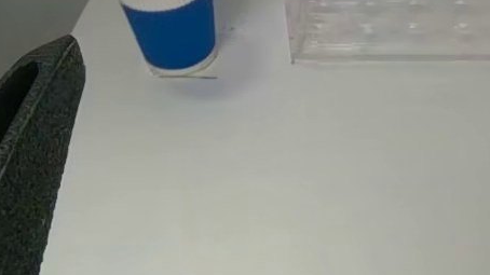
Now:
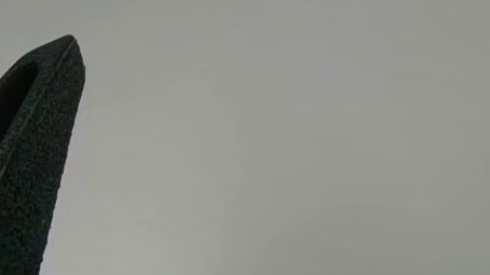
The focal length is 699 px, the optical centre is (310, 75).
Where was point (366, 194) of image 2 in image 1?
out of view
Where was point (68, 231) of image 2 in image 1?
out of view
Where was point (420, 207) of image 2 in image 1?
out of view
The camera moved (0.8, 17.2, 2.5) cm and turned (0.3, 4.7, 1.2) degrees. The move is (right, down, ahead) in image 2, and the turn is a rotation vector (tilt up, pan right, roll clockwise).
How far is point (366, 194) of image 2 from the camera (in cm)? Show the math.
In image 1: out of view, so can't triangulate
Depth ≈ 26.4 cm
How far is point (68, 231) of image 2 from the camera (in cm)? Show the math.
In image 1: out of view, so can't triangulate
Depth ≈ 25.6 cm
